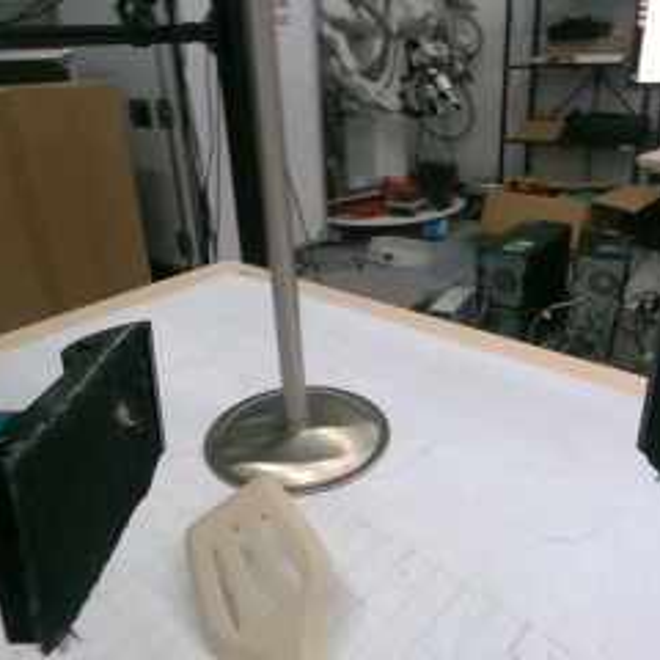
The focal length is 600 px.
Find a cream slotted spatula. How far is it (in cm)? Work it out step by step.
Pixel: (254, 551)
Endpoints: (192, 587), (327, 560)
Size in pixels = sqrt((327 - 192)^2 + (587 - 560)^2) = 138 px
Actual size ≈ 7.8 cm
Distance = focal length * actual size / size in pixels = 600 * 7.8 / 138 = 33.9 cm
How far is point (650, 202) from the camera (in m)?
2.58
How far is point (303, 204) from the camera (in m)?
2.98
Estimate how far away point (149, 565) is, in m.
0.37
